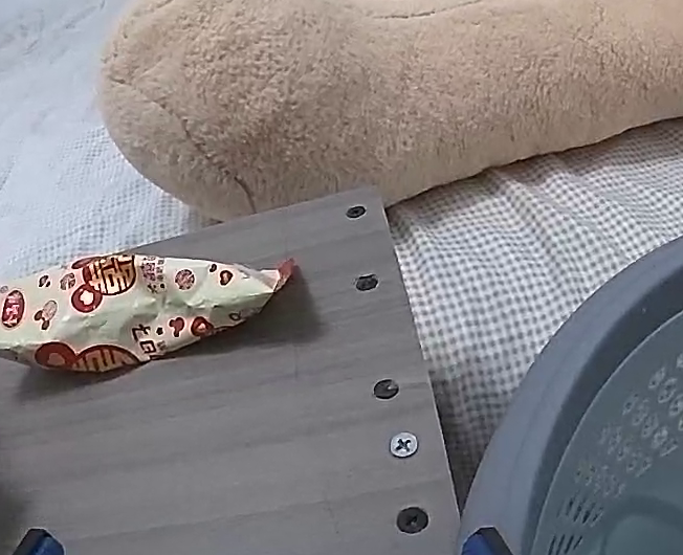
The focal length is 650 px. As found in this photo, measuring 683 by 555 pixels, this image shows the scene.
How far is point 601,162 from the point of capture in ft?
1.486

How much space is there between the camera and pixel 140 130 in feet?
1.166

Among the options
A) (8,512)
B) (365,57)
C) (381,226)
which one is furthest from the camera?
(365,57)

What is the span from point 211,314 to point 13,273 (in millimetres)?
367

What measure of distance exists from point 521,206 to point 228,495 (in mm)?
315

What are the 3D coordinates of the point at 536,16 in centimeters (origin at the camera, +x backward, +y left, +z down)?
(-40.7, -13.7, -18.3)

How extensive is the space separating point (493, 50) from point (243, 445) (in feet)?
1.049

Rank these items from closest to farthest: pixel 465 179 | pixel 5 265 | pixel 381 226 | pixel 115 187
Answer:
pixel 381 226, pixel 465 179, pixel 5 265, pixel 115 187

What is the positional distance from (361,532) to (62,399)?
0.129 metres

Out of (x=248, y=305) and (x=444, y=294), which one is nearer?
(x=248, y=305)

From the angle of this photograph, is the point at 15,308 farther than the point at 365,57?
No

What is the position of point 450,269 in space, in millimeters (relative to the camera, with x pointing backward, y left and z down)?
(-393, -67, -6)

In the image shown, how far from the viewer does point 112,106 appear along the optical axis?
14.16 inches

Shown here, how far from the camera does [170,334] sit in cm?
22.2

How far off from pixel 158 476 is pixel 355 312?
0.087m

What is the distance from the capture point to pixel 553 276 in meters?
0.379

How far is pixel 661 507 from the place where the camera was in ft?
0.762

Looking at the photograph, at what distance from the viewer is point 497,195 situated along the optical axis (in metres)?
0.444

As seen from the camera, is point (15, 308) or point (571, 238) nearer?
point (15, 308)

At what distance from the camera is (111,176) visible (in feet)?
1.948

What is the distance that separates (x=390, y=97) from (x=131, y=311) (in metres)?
0.226

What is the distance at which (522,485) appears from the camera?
0.425 ft

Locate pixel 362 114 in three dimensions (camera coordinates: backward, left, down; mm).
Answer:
(-370, -14, -96)
